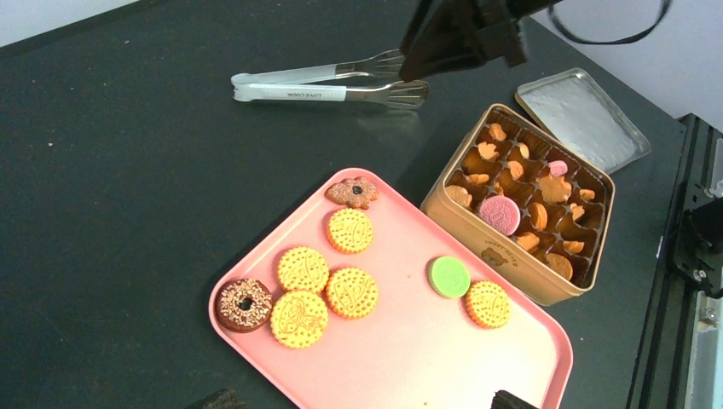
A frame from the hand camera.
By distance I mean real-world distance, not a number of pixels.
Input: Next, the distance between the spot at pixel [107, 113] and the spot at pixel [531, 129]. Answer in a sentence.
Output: Going straight from the spot at pixel [107, 113] to the spot at pixel [531, 129] covers 47.3 cm.
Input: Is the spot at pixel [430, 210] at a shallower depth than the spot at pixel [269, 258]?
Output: No
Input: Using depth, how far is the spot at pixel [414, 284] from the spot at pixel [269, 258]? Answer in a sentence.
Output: The distance from the spot at pixel [414, 284] to the spot at pixel [269, 258] is 14.2 cm.
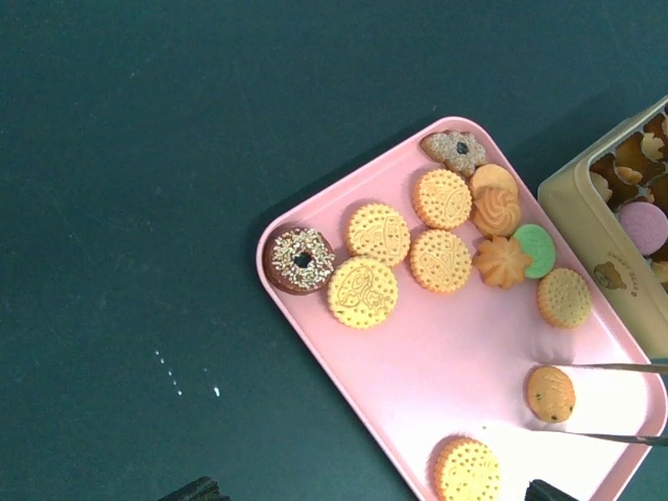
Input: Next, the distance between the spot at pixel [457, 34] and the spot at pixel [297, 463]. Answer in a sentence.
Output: Going straight from the spot at pixel [457, 34] to the spot at pixel [297, 463] covers 36.9 cm.
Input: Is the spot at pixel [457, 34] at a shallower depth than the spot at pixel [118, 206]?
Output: No
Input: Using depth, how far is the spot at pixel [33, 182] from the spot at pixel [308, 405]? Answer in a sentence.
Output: The distance from the spot at pixel [33, 182] to the spot at pixel [308, 405] is 21.0 cm.
